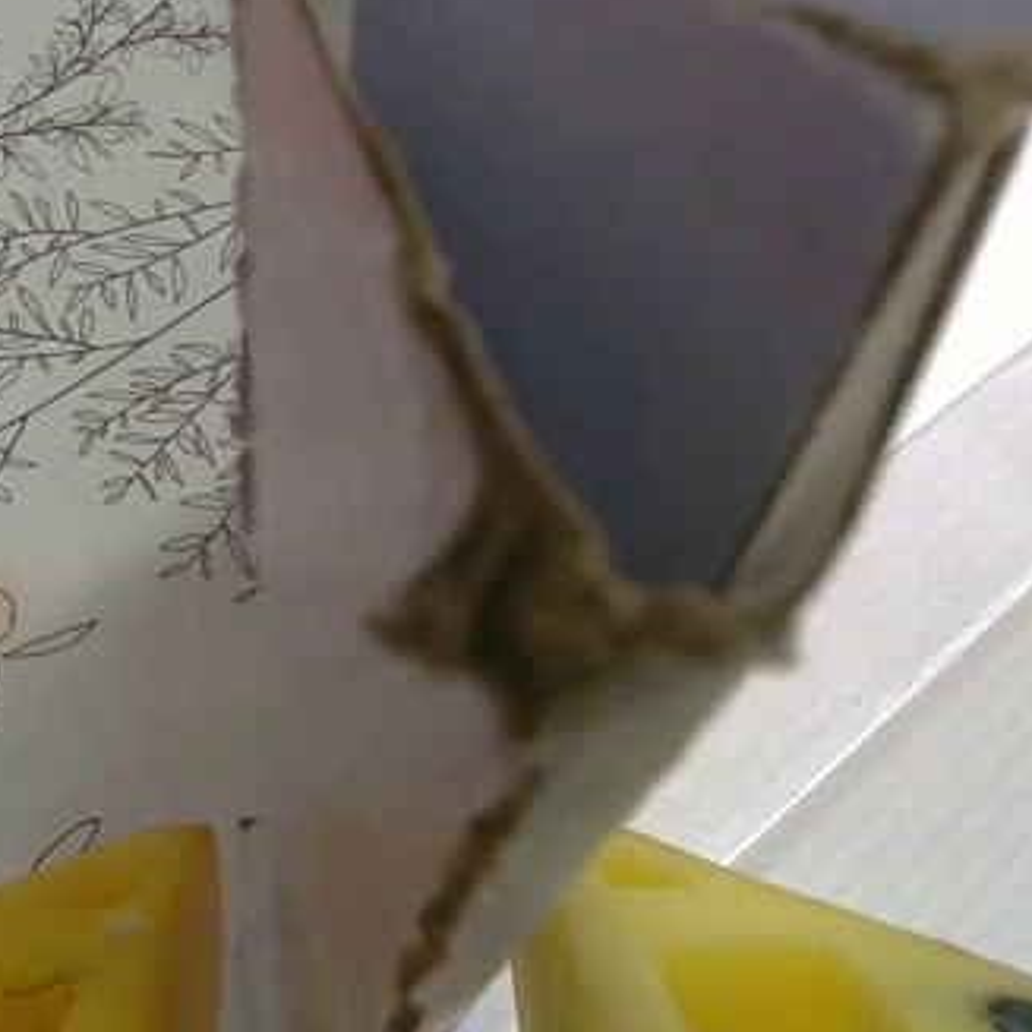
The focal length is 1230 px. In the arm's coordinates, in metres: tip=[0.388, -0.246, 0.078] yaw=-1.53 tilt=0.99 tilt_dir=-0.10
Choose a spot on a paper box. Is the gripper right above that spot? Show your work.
Paper box: at (538, 33)
Spot straight below the gripper: (263, 968)
Gap right in the image ≈ -0.003 m
Gap up in the image ≈ 0.028 m
Image right, in the arm's axes = (cos(yaw), sin(yaw)) = (cos(-1.53), sin(-1.53)) = (0.041, -0.999)
Image up, in the arm's axes = (-sin(yaw), cos(yaw)) = (0.999, 0.041)
Move = gap right * image right + gap up * image up = -0.003 * (0.041, -0.999) + 0.028 * (0.999, 0.041) = (0.028, 0.004) m
Target = tip + move = (0.388, -0.246) + (0.028, 0.004) = (0.416, -0.242) m
Length of the move = sqrt(0.028^2 + 0.004^2) = 0.028 m
Lined up (within 0.02 m)? 0.028 >= 0.02, so no
